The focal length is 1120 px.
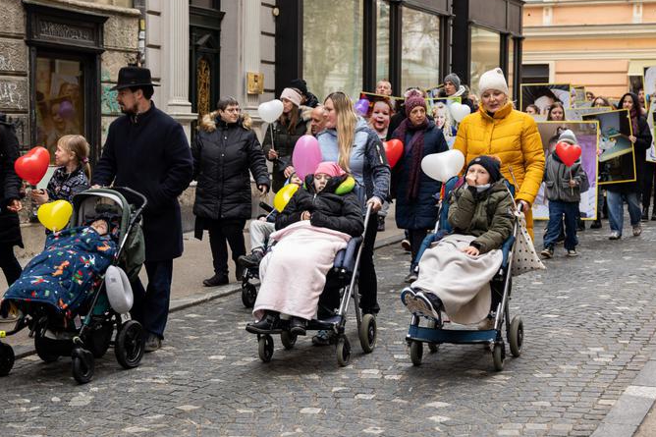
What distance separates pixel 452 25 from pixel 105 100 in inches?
550

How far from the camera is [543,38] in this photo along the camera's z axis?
41.0 meters

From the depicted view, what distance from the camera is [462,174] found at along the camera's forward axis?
8120 millimetres

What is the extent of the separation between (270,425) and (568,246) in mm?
7992

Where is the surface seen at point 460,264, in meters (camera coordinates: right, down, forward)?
(0.81, 0.28, 6.94)

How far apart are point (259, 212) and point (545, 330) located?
353 inches

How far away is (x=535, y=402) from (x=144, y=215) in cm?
300

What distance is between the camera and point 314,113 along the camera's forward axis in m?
9.78

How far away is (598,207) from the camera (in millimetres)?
16547

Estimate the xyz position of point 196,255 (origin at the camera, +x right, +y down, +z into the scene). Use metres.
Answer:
(-1.52, 0.43, 12.95)

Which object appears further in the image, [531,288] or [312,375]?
[531,288]

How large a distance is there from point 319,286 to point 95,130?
7.49m

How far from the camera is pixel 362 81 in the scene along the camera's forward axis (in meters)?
21.4

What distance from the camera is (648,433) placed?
5611 millimetres

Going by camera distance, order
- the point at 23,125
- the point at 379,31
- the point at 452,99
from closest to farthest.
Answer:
the point at 23,125
the point at 452,99
the point at 379,31

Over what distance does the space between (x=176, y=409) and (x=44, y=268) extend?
1.22 m

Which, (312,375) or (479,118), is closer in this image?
(312,375)

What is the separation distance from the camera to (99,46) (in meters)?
13.8

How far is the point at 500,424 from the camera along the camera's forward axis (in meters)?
5.91

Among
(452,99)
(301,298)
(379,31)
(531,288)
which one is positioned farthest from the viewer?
(379,31)

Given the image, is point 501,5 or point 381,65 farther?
point 501,5

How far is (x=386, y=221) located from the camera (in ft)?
56.5

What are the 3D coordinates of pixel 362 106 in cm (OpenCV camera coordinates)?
(45, -143, 1438)
